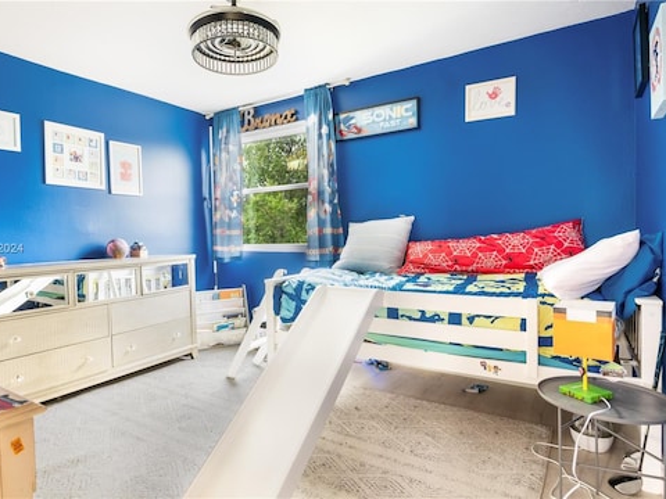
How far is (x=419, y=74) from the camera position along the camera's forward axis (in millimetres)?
3302

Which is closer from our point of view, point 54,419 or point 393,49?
point 54,419

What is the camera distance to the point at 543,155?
298 centimetres

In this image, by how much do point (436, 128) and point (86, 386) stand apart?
3.09 metres

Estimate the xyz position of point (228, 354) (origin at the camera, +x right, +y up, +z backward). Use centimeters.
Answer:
(-90, -89, -349)

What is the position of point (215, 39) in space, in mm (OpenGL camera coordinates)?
(-549, 979, -1902)

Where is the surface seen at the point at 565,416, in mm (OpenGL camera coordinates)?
(1243, -904, -2410)

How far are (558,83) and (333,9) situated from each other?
62.2 inches

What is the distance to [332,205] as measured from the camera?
3559 millimetres

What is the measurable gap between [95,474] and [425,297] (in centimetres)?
170

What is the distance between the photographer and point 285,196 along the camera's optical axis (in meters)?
3.97

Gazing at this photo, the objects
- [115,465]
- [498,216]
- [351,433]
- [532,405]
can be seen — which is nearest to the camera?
[115,465]

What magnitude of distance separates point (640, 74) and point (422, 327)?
5.75ft

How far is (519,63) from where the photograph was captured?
2.99 metres

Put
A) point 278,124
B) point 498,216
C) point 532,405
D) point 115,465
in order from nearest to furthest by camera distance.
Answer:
point 115,465
point 532,405
point 498,216
point 278,124

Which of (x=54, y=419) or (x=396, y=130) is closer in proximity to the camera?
(x=54, y=419)

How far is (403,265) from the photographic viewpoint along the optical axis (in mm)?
3232

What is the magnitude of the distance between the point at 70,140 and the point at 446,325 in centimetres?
294

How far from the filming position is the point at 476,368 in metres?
2.02

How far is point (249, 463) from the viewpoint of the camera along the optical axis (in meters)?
1.47

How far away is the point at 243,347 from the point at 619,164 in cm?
269

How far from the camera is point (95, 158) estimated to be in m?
3.17

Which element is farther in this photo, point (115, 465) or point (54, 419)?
point (54, 419)
